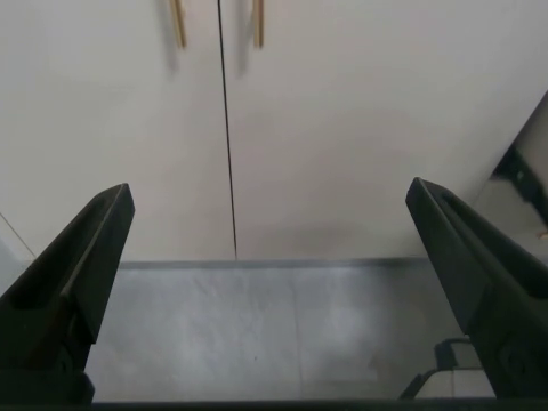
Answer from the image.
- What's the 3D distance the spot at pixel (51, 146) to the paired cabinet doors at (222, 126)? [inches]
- about 9.1 inches
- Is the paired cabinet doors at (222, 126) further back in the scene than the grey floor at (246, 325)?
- no
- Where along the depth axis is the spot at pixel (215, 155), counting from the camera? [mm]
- about 505 millimeters
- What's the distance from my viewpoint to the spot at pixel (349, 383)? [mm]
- about 678 millimeters
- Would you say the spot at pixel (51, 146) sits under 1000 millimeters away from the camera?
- yes
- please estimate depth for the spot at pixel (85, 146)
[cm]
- about 47.7 centimeters
